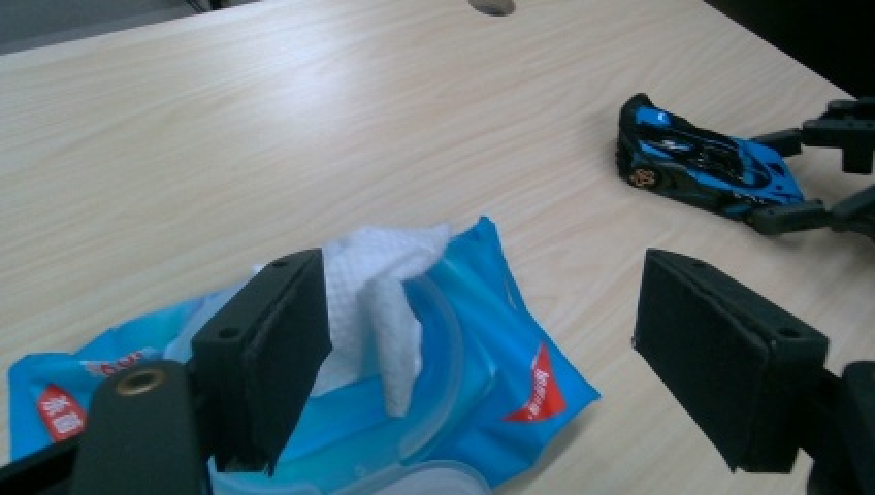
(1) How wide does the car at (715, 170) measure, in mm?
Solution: approximately 57mm
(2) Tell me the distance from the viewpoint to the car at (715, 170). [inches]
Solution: approximately 12.6in
